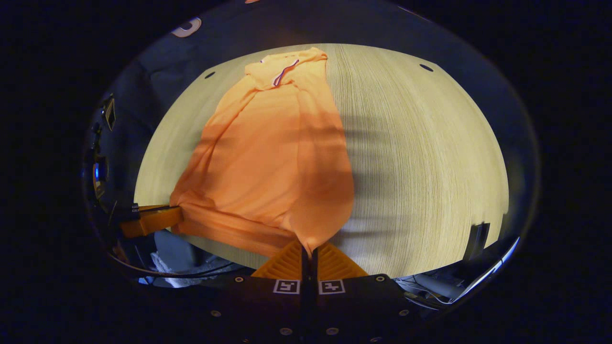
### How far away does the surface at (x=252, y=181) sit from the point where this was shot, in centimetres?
Close to 19.7 cm.

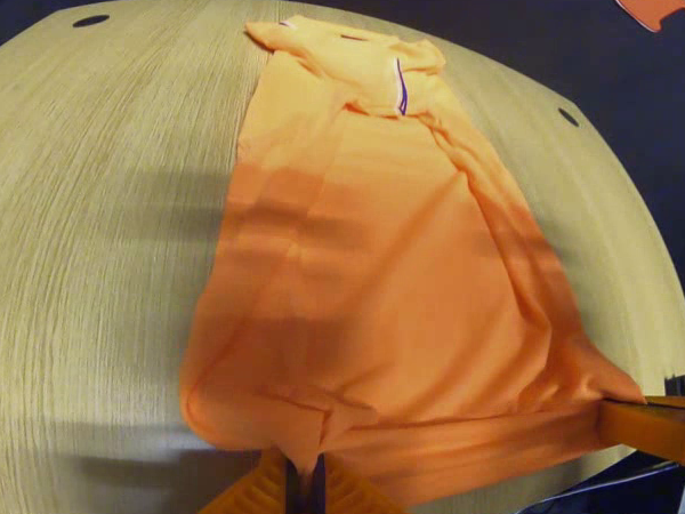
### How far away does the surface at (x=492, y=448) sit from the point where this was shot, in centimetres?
Close to 17.9 cm.

